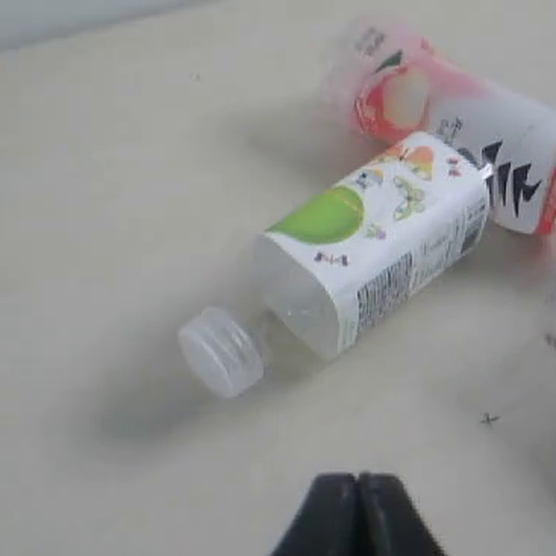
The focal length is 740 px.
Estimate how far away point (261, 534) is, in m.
0.329
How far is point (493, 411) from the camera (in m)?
0.370
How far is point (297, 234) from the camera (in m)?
0.347
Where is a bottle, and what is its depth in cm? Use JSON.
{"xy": [337, 265], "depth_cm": 33.9}
